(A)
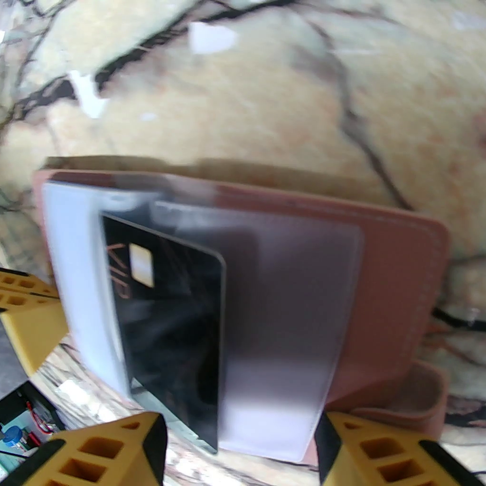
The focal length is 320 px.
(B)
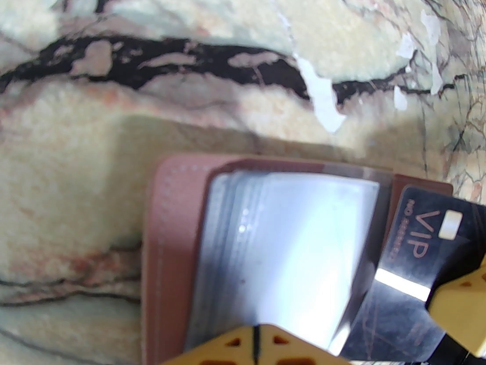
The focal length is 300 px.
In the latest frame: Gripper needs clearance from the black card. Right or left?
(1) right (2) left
2
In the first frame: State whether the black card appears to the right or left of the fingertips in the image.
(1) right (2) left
2
